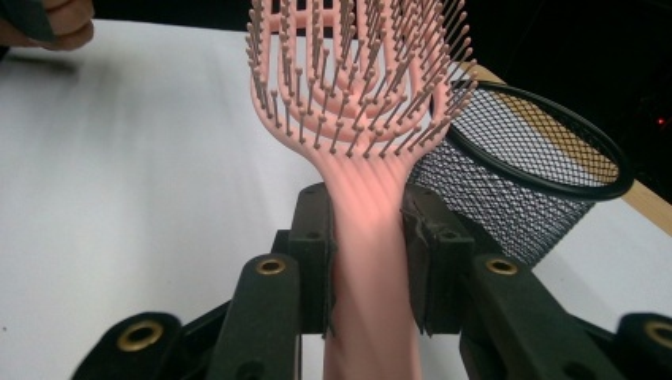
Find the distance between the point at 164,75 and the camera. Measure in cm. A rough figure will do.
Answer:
32 centimetres
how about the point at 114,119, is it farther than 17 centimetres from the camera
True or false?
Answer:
True
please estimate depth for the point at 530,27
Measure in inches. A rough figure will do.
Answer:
49 inches
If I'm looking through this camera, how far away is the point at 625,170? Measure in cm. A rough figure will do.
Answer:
14 centimetres
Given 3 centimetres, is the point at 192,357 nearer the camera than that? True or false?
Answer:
False
